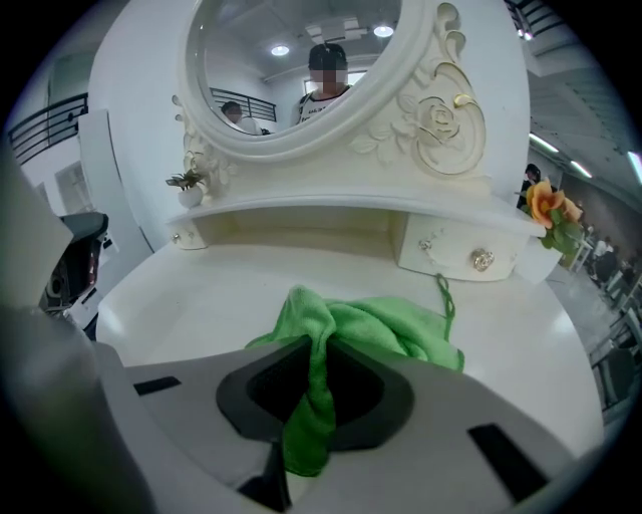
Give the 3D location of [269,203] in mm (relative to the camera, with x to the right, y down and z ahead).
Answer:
(-66, -73, 180)

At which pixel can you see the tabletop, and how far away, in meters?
[200, 300], 0.171 meters

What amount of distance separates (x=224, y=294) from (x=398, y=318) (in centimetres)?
20.3

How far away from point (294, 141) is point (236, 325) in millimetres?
279

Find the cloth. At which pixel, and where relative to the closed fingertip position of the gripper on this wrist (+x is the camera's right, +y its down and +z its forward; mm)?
(377, 326), offset (51, -1, 2)

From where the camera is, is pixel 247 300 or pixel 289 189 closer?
pixel 247 300

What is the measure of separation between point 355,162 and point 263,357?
270 mm

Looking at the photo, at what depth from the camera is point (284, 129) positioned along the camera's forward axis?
21.4 cm

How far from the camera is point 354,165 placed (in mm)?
219

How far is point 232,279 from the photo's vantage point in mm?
201

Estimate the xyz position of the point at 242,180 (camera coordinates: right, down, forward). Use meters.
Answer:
(-0.178, -0.180, 0.294)

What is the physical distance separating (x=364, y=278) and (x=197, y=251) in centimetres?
36.7

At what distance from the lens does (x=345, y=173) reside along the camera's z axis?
231 millimetres

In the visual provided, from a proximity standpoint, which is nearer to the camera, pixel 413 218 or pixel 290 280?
pixel 413 218

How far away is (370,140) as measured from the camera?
0.618 feet

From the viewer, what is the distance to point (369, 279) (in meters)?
0.173

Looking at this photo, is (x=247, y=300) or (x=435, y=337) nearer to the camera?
(x=435, y=337)

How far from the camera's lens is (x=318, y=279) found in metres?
0.182

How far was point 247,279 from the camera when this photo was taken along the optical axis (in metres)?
0.198
